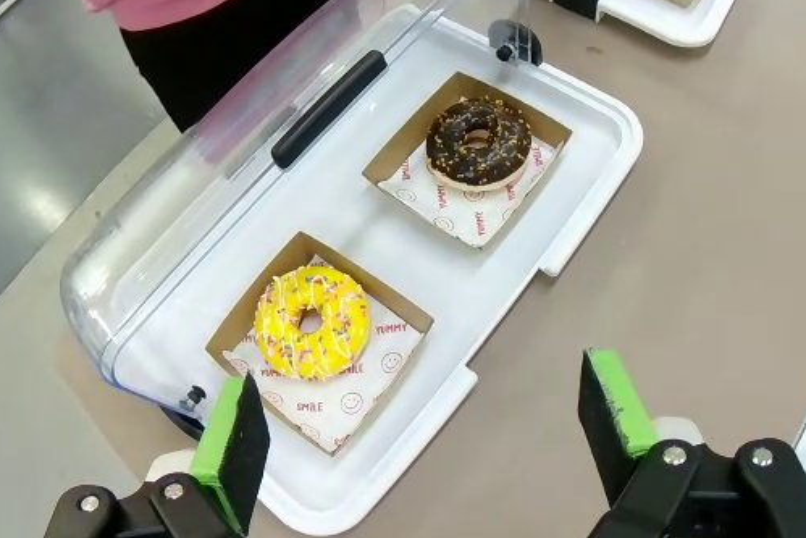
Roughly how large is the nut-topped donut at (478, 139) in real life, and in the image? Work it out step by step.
Actual span ≈ 9.1 cm
Edges: (427, 143), (530, 143)
Apparent span = 530 - 427 = 103 px
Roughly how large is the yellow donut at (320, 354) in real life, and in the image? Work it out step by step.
Actual span ≈ 9.2 cm
Edges: (256, 323), (369, 323)
Apparent span = 369 - 256 = 113 px
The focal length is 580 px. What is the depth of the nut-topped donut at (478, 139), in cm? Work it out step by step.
Distance from the camera = focal length · actual span / apparent span = 580 · 9.1 / 103 = 51.2 cm
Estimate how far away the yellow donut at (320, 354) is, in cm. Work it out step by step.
Distance from the camera = focal length · actual span / apparent span = 580 · 9.2 / 113 = 47.2 cm
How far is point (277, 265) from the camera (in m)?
0.48
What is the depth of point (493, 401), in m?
0.43
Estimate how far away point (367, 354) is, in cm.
46.0
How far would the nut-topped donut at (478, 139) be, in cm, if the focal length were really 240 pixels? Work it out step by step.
Distance from the camera = focal length · actual span / apparent span = 240 · 9.1 / 103 = 21.2 cm
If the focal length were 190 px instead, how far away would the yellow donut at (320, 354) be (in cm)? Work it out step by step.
Distance from the camera = focal length · actual span / apparent span = 190 · 9.2 / 113 = 15.5 cm
